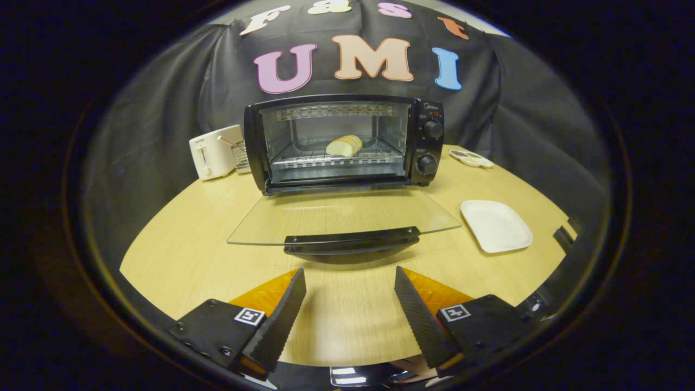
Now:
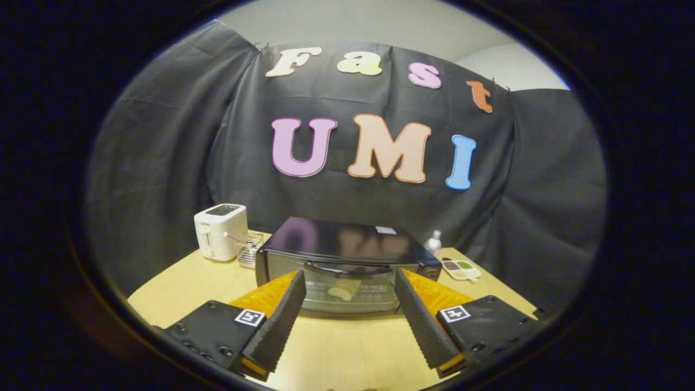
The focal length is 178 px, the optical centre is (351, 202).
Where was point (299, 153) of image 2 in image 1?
[285, 74]
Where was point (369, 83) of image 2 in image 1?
[341, 17]
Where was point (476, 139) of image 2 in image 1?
[457, 53]
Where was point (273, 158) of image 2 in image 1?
[260, 85]
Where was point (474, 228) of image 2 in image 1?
[476, 129]
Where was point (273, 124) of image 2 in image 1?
[255, 60]
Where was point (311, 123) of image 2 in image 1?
[292, 50]
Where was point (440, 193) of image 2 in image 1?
[432, 90]
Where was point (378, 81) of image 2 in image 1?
[350, 15]
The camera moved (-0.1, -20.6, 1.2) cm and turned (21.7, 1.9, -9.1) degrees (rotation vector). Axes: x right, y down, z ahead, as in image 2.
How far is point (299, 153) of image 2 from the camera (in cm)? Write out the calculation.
Same point in image 1: (285, 74)
Lens distortion: too large to triangulate
Depth by eye ≈ 74.4 cm
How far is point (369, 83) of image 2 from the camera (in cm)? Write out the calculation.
Same point in image 1: (341, 17)
Lens distortion: too large to triangulate
Depth by eye ≈ 67.4 cm
